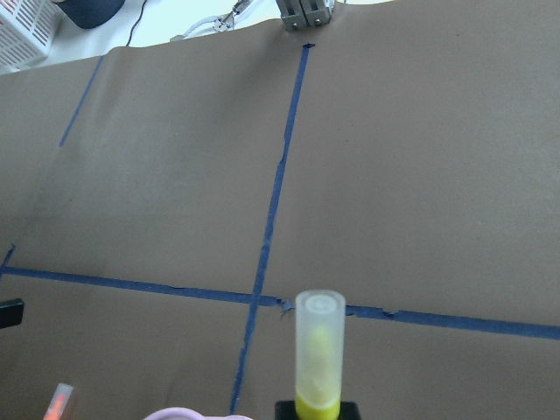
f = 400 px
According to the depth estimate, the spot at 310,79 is 51.3 centimetres from the camera.
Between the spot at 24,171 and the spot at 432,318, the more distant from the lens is the spot at 24,171.
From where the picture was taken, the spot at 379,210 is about 40.0 centimetres away.
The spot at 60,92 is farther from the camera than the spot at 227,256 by 28.2 centimetres.
